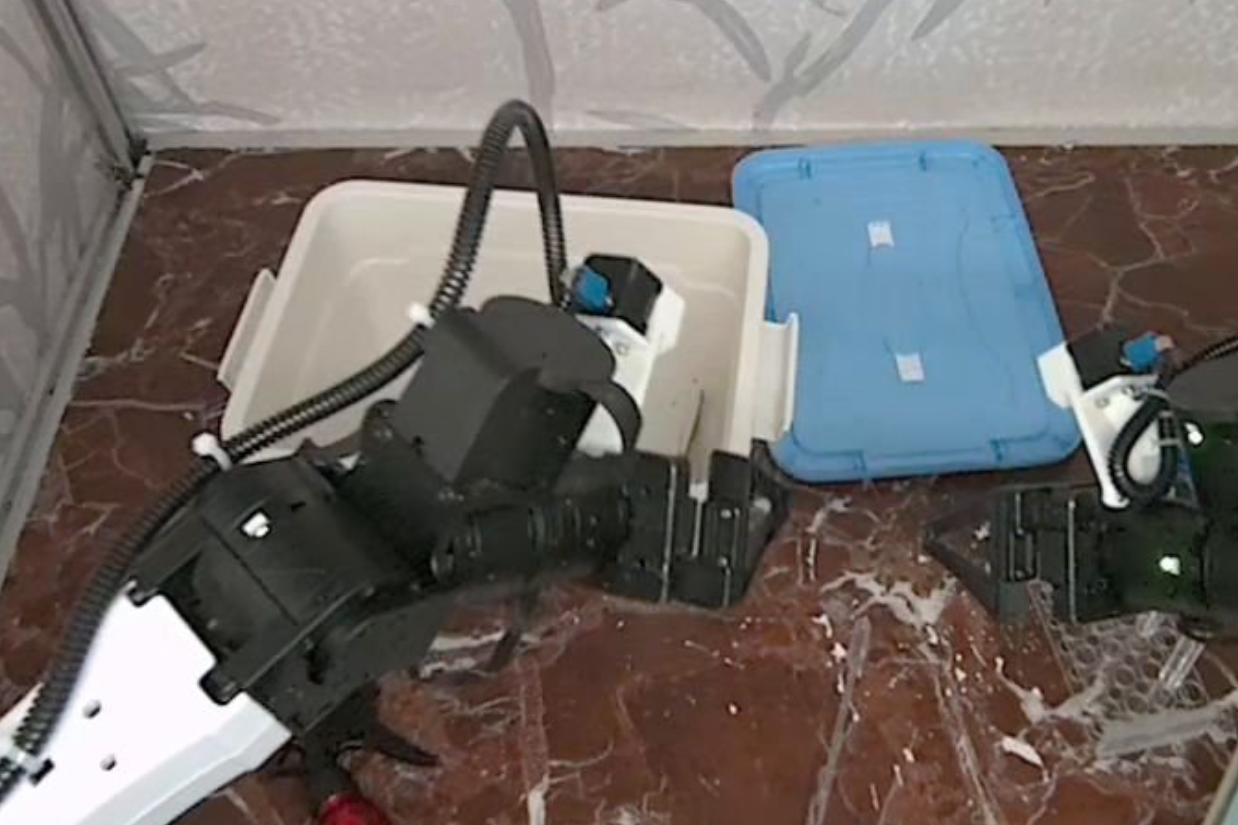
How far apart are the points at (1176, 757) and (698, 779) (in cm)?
31.2
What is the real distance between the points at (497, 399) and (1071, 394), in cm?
34.8
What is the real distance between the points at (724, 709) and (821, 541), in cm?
14.3
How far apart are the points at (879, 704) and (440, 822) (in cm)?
29.4
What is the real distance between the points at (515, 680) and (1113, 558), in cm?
43.6
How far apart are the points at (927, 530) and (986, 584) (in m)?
0.056
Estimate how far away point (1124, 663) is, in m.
0.917
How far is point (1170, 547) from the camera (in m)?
0.645
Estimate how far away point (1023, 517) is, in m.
0.668
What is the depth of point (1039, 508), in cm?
68.0
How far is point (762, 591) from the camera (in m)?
0.959
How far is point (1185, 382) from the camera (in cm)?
61.9
